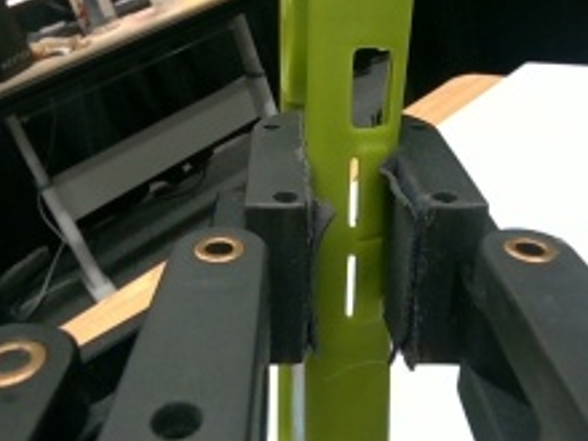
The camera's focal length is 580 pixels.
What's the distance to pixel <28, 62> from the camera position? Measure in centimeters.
It's about 116.1 centimeters away.
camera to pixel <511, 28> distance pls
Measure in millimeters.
Roughly 1260 millimeters.
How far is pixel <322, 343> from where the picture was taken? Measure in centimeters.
The camera is 10.1 centimeters from pixel <322, 343>.
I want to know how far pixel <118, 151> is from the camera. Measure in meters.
1.737 meters or so.
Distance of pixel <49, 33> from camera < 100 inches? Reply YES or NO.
YES
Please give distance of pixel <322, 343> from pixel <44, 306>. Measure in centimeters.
I'd say 187.1 centimeters.
